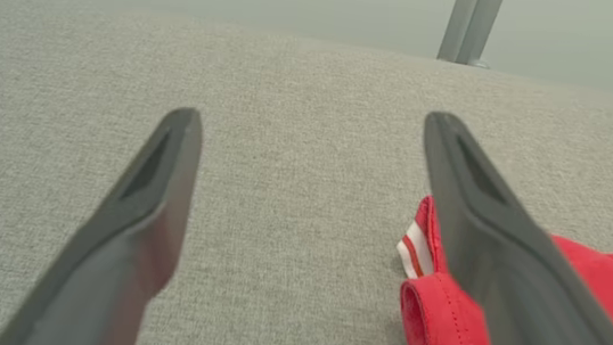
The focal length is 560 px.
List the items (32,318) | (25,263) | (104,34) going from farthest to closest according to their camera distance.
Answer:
(104,34)
(25,263)
(32,318)

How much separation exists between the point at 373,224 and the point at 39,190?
0.557ft

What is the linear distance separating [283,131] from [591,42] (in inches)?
27.02

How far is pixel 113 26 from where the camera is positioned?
0.44 metres

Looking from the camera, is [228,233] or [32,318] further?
[228,233]

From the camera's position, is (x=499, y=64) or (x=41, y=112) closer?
(x=41, y=112)

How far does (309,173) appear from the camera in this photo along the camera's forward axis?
1.054 ft

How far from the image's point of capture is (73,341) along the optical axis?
0.214ft

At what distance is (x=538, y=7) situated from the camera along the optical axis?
0.80m

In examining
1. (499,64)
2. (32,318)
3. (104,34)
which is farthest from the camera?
(499,64)

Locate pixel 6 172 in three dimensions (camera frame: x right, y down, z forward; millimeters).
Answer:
(-153, 0, 280)

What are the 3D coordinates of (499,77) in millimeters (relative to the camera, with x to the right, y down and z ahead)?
(173, -85, 493)

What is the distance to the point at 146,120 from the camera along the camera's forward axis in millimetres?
332

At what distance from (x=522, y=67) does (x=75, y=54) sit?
694 mm

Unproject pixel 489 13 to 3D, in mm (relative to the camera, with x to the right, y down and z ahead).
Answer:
(272, -236, 804)

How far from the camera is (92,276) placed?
2.78 inches

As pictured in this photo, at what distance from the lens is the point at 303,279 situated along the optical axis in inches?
10.41

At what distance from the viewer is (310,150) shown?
337mm

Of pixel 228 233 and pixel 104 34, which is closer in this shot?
pixel 228 233

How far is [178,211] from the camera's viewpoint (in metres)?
0.09

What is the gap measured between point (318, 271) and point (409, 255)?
0.04 metres

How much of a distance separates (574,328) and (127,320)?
5.6 centimetres

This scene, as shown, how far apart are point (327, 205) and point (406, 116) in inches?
4.83
